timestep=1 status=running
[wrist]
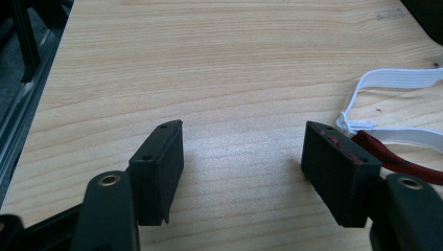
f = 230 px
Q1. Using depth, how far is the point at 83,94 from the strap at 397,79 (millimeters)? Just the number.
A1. 176

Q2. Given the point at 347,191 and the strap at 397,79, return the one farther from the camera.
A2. strap at 397,79

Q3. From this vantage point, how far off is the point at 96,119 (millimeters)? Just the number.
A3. 120

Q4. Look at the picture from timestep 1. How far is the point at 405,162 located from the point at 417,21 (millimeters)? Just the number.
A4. 139

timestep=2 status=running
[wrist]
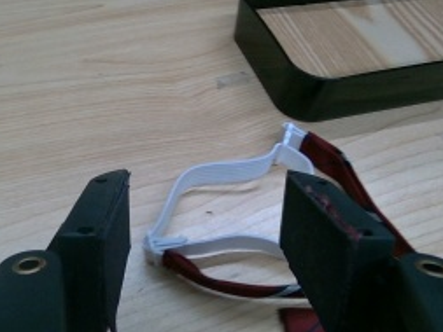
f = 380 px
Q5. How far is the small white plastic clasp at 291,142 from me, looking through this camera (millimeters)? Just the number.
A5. 196

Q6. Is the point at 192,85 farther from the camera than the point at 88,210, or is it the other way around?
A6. point at 192,85

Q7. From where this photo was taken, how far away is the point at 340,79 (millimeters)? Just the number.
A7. 195

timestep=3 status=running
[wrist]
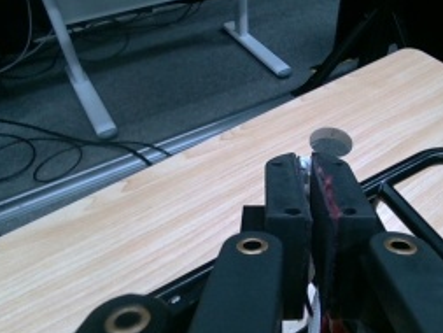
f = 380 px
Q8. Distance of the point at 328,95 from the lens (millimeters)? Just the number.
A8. 484

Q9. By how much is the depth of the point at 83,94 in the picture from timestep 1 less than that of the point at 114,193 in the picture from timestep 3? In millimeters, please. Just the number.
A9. 268

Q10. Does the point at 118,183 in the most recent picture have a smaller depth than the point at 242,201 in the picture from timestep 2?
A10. no

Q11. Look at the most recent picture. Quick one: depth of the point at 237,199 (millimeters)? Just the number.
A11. 382

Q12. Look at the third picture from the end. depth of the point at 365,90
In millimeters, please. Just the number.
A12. 130

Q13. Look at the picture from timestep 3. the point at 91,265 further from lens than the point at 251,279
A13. yes

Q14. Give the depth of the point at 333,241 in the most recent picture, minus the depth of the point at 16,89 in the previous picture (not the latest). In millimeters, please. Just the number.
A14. -121

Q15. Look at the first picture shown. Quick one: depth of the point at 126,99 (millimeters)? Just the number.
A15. 126

